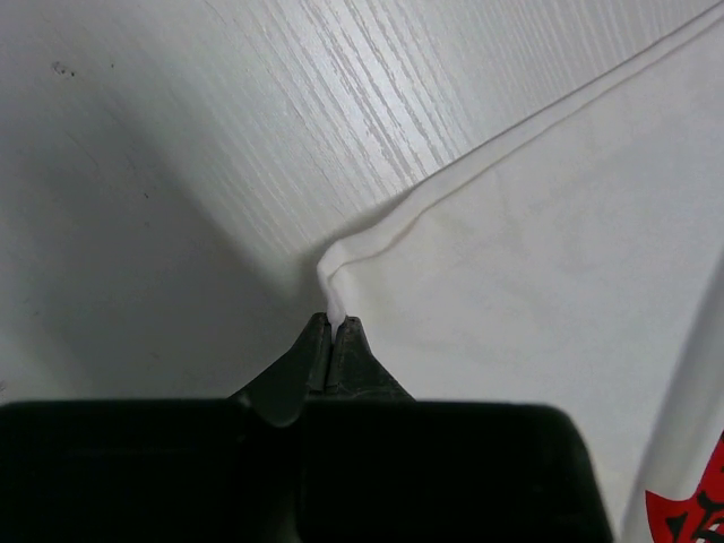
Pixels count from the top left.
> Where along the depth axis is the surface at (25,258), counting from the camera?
0.135 m
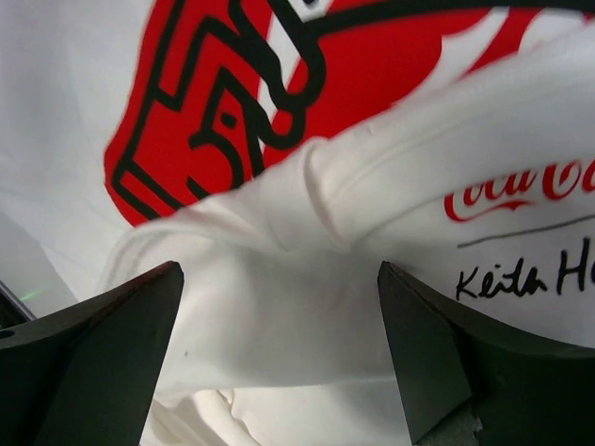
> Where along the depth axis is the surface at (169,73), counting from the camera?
0.172 m
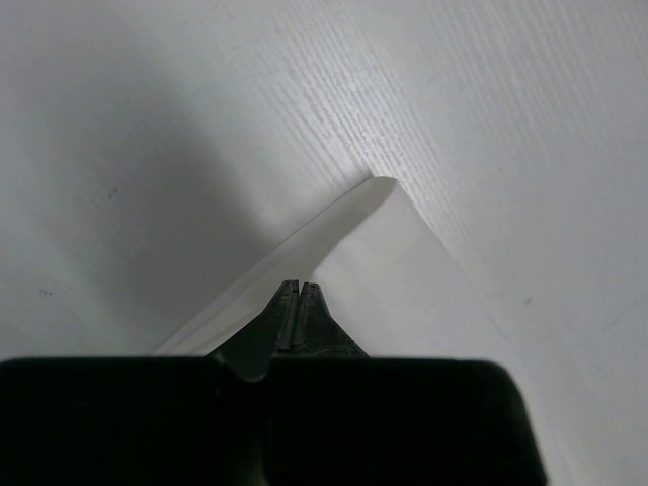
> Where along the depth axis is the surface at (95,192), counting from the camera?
0.189 m
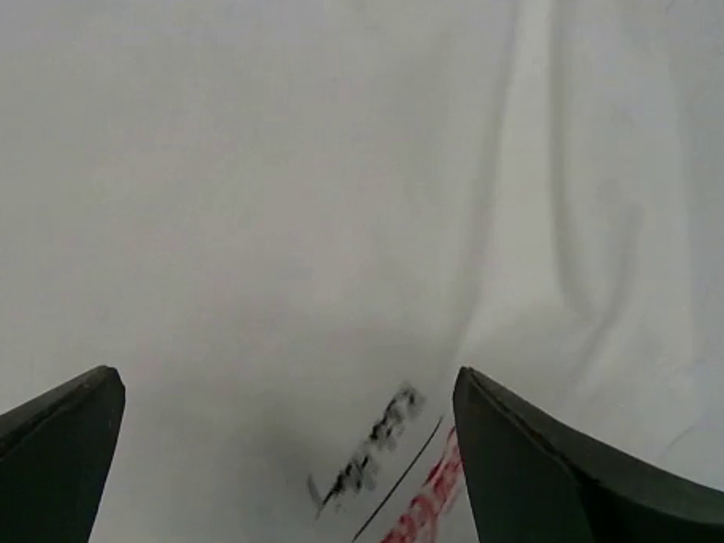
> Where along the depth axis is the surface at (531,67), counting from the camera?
0.241 m
